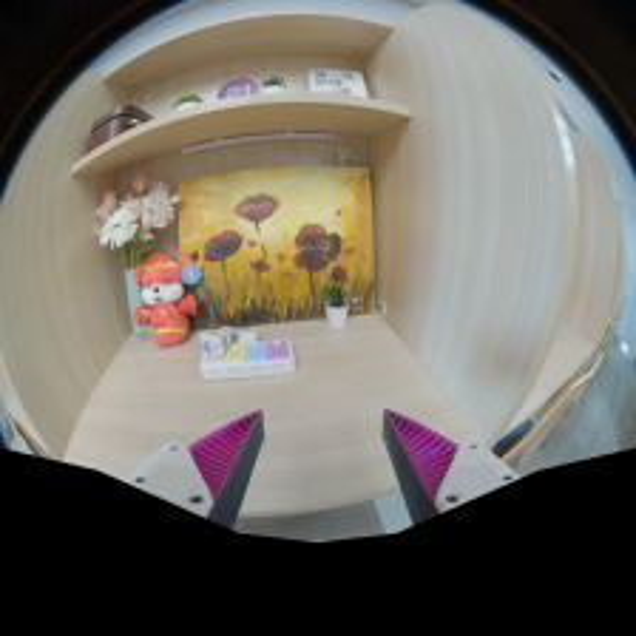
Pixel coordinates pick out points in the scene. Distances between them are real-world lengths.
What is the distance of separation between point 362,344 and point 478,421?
307mm

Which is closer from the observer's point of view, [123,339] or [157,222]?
[157,222]

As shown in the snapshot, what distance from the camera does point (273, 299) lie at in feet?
2.03

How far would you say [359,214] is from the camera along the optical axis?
591mm

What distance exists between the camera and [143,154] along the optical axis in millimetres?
389

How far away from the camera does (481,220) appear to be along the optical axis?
0.27 m

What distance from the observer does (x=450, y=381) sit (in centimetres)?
38.2

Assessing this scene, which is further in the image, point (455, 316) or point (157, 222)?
point (157, 222)

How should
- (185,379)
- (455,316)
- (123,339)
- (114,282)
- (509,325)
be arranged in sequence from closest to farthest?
(509,325) < (455,316) < (185,379) < (114,282) < (123,339)

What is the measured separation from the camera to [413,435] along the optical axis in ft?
0.37

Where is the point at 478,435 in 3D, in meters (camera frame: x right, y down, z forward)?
(0.253, 0.188, 0.297)

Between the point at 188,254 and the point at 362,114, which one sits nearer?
the point at 362,114

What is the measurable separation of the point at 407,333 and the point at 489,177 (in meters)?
0.38

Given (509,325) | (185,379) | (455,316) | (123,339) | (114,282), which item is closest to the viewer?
(509,325)

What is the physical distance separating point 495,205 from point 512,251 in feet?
0.21

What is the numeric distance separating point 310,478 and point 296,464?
3.0 cm

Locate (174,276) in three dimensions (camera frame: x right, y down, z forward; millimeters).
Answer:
(-340, -95, 512)

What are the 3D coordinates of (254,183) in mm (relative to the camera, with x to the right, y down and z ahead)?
(-158, -328, 532)

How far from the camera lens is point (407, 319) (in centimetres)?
52.2

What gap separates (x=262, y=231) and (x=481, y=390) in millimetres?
563

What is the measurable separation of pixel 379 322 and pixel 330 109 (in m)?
0.52

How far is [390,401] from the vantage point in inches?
15.42

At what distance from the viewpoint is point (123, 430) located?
29.9 centimetres
